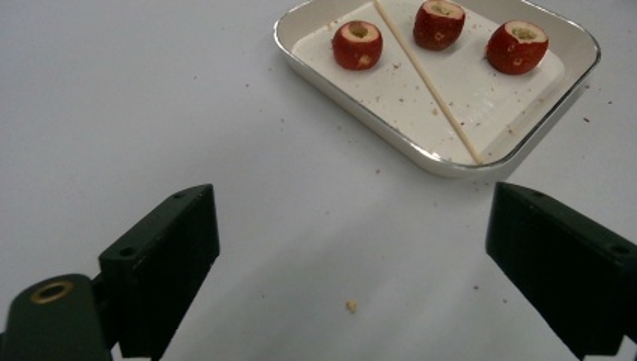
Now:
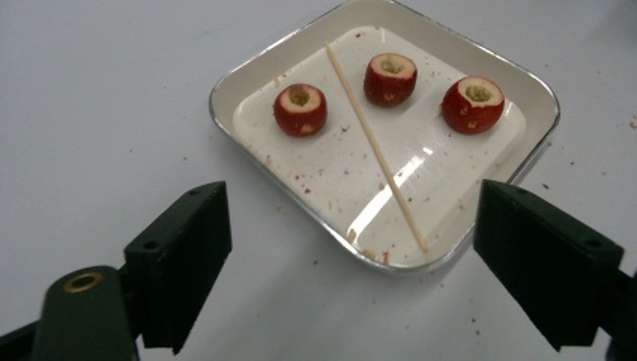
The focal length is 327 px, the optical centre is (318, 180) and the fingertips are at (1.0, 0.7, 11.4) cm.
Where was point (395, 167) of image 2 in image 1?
[446, 98]
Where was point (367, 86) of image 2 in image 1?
[417, 28]
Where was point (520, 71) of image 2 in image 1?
[560, 19]
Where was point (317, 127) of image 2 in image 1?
[374, 59]
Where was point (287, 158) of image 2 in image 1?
[346, 86]
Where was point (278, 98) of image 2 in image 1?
[338, 31]
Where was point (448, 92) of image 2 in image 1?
[495, 33]
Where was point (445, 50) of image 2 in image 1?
[486, 5]
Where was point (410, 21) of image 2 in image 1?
out of view
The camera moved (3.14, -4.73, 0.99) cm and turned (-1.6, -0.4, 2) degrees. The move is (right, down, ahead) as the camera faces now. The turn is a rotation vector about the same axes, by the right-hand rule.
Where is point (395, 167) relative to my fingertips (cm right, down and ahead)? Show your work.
Match in image 1: (446, 98)
Lens distortion: small
With the camera's turn undone = (446, 98) rotated by (1.6, 0.4, -2) degrees = (446, 83)
Parallax in y = 83 − 167 = -84 px
Pixels from centre = 83 − 180 = -97 px
Depth = (focal length × move down − pixels from centre × move ahead) / parallax = (327 × (-4.73) − (-97) × 0.99) / (-84) = (-1546.71 − (-96.03)) / (-84) = -1450.68 / (-84) = 17.3 cm
Right of the camera = (x − centre x) × depth / focal length = (395 − 318) × 17.3 / 327 = 4.1 cm
Down from the camera = (y − centre y) × depth / focal length = (167 − 180) × 17.3 / 327 = -0.7 cm
Offset = (right, down, depth) − fingertips = (4.1, -0.7, 17.3) − (1.0, 0.7, 11.4) = (3.1, -1.4, 5.9) cm
Between the fingers? no
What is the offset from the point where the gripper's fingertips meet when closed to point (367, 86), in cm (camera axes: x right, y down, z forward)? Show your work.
Match in image 1: (417, 28)
Lens distortion: small
With the camera's turn undone = (417, 28) rotated by (1.6, 0.4, -2) degrees = (415, 13)
Parallax in y = 13 − 86 = -73 px
Pixels from centre = 13 − 180 = -167 px
Depth = (focal length × move down − pixels from centre × move ahead) / parallax = (327 × (-4.73) − (-167) × 0.99) / (-73) = (-1546.71 − (-165.33)) / (-73) = -1381.38 / (-73) = 18.9 cm
Right of the camera = (x − centre x) × depth / focal length = (367 − 318) × 18.9 / 327 = 2.8 cm
Down from the camera = (y − centre y) × depth / focal length = (86 − 180) × 18.9 / 327 = -5.4 cm
Offset = (right, down, depth) − fingertips = (2.8, -5.4, 18.9) − (1.0, 0.7, 11.4) = (1.8, -6.1, 7.5) cm
Between the fingers? no
